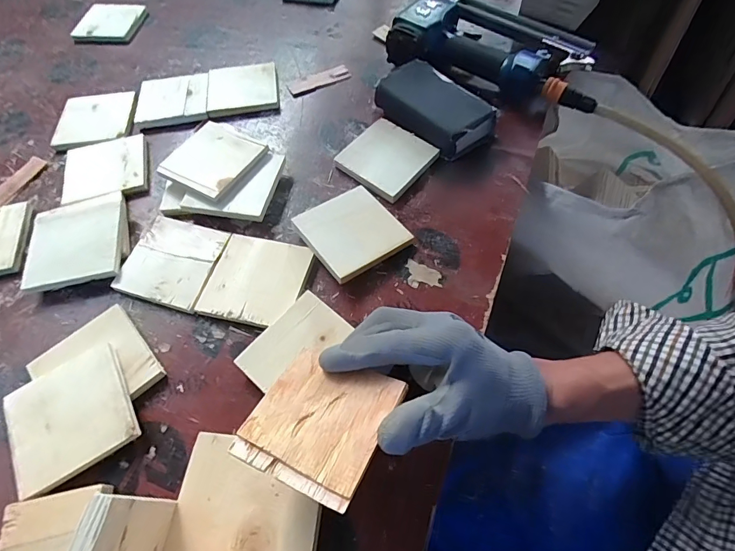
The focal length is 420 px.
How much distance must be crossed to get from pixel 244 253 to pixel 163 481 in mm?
208

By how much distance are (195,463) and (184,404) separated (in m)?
0.056

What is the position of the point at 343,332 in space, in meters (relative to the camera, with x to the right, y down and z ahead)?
(-0.021, 0.050, 0.367)

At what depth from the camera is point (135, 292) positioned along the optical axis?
15.78 inches

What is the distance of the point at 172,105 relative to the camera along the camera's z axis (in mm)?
532

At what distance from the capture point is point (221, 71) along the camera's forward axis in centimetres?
55.6

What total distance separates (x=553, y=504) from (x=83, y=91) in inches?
29.67

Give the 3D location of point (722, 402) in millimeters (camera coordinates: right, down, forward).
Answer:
(255, 91, 303)

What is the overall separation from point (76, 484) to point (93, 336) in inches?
4.74

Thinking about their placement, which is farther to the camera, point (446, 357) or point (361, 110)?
point (361, 110)

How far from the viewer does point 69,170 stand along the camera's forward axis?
49.4cm

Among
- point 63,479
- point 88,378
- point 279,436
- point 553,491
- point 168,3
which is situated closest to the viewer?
point 279,436

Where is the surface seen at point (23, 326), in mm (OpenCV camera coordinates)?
(-326, 48, 400)

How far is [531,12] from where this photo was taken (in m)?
0.595

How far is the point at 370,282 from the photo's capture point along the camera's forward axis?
0.411 meters

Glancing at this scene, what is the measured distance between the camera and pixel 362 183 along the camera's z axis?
0.465 meters

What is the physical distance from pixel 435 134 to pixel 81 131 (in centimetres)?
43.2

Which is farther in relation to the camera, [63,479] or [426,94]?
[426,94]

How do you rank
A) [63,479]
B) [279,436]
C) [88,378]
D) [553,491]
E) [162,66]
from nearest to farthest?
1. [279,436]
2. [63,479]
3. [88,378]
4. [553,491]
5. [162,66]

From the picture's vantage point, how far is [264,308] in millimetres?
387

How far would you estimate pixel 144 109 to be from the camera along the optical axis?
0.530 metres

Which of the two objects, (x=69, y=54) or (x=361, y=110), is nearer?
(x=361, y=110)

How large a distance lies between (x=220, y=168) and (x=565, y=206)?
14.97 inches
